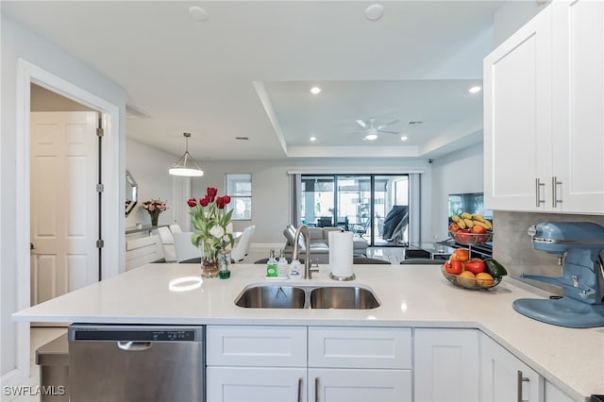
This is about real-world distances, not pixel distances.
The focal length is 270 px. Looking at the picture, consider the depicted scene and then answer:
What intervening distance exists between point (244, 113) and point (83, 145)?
180cm

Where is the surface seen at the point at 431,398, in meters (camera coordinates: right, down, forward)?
(0.54, 0.82, 1.11)

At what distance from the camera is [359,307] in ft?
5.30

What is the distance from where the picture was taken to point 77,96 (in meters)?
2.33

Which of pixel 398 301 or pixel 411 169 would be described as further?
pixel 411 169

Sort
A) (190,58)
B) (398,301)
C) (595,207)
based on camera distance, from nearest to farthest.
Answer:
1. (595,207)
2. (398,301)
3. (190,58)

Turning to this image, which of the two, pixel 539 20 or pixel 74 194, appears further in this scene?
pixel 74 194

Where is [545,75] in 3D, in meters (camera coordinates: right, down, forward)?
(1.00, -0.52, 1.10)

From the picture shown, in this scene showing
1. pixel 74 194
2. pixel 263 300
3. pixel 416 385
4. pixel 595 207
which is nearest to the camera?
pixel 595 207

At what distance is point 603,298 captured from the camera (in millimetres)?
1056

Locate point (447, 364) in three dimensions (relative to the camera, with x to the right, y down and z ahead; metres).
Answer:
(0.60, 0.68, 1.11)

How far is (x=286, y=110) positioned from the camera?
4242mm

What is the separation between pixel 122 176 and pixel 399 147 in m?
6.10

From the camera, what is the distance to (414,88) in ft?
11.3

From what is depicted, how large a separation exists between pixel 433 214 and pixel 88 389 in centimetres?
746

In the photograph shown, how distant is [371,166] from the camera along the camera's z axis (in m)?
7.34

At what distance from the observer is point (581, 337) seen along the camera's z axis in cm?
96

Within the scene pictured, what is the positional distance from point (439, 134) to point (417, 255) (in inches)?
105

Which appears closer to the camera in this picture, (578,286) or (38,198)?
(578,286)

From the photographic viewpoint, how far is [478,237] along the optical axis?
59.0 inches

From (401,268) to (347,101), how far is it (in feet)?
8.76

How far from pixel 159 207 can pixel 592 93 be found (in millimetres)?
5697

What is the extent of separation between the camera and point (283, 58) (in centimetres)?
226
